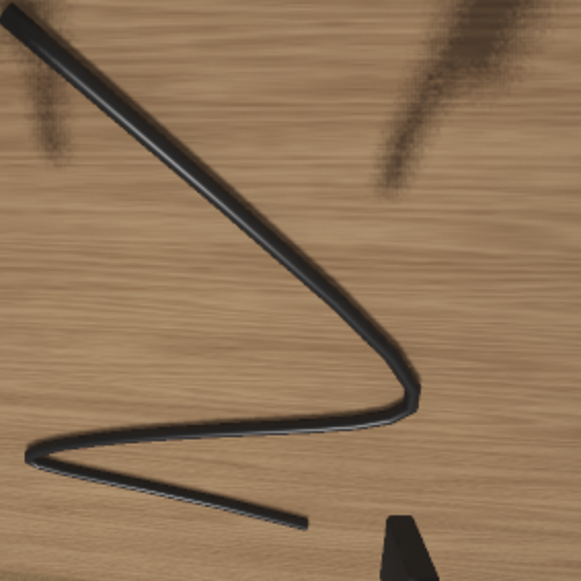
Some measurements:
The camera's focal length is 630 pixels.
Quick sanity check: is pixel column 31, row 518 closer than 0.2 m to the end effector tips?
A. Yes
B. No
B.
